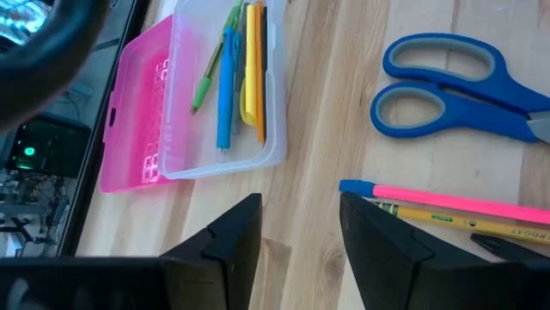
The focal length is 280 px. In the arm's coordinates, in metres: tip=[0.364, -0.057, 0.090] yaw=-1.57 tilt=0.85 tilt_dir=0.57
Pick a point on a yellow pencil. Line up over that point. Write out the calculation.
Yellow pencil: at (535, 235)
Going straight down, the gripper lands at: (368, 226)
Offset right in the image ~ 0.084 m
Offset up in the image ~ -0.009 m
Image right, in the arm's axes = (cos(yaw), sin(yaw)) = (cos(-1.57), sin(-1.57)) = (0.001, -1.000)
Image up, in the arm's axes = (-sin(yaw), cos(yaw)) = (1.000, 0.001)
Move = offset right * image right + offset up * image up = 0.084 * (0.001, -1.000) + (-0.009) * (1.000, 0.001) = (-0.009, -0.084) m
Goal = tip + move = (0.364, -0.057) + (-0.009, -0.084) = (0.355, -0.141) m
Length of the move = sqrt((-0.009)**2 + (-0.084)**2) = 0.084 m
Already lined up (within 0.02 m)? 0.084 >= 0.02, so no
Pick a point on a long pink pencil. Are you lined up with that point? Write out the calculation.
Long pink pencil: at (367, 189)
Going straight down, the gripper lands at: (368, 226)
Offset right in the image ~ 0.004 m
Offset up in the image ~ 0.024 m
Image right, in the arm's axes = (cos(yaw), sin(yaw)) = (cos(-1.57), sin(-1.57)) = (0.001, -1.000)
Image up, in the arm's axes = (-sin(yaw), cos(yaw)) = (1.000, 0.001)
Move = offset right * image right + offset up * image up = 0.004 * (0.001, -1.000) + 0.024 * (1.000, 0.001) = (0.024, -0.004) m
Goal = tip + move = (0.364, -0.057) + (0.024, -0.004) = (0.388, -0.061) m
Length of the move = sqrt(0.024**2 + (-0.004)**2) = 0.024 m
Lined up (within 0.02 m)? 0.024 >= 0.02, so no
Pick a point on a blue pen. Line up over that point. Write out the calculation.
Blue pen: at (228, 65)
Going straight down, the gripper lands at: (368, 226)
Offset right in the image ~ -0.116 m
Offset up in the image ~ 0.163 m
Image right, in the arm's axes = (cos(yaw), sin(yaw)) = (cos(-1.57), sin(-1.57)) = (0.001, -1.000)
Image up, in the arm's axes = (-sin(yaw), cos(yaw)) = (1.000, 0.001)
Move = offset right * image right + offset up * image up = -0.116 * (0.001, -1.000) + 0.163 * (1.000, 0.001) = (0.163, 0.116) m
Goal = tip + move = (0.364, -0.057) + (0.163, 0.116) = (0.527, 0.059) m
Length of the move = sqrt(0.163**2 + 0.116**2) = 0.200 m
Already lined up (within 0.02 m)? 0.200 >= 0.02, so no
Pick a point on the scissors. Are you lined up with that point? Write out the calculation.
Scissors: at (516, 119)
Going straight down, the gripper lands at: (368, 226)
Offset right in the image ~ 0.090 m
Offset up in the image ~ 0.052 m
Image right, in the arm's axes = (cos(yaw), sin(yaw)) = (cos(-1.57), sin(-1.57)) = (0.001, -1.000)
Image up, in the arm's axes = (-sin(yaw), cos(yaw)) = (1.000, 0.001)
Move = offset right * image right + offset up * image up = 0.090 * (0.001, -1.000) + 0.052 * (1.000, 0.001) = (0.052, -0.090) m
Goal = tip + move = (0.364, -0.057) + (0.052, -0.090) = (0.416, -0.147) m
Length of the move = sqrt(0.052**2 + (-0.090)**2) = 0.104 m
Lined up (within 0.02 m)? 0.104 >= 0.02, so no
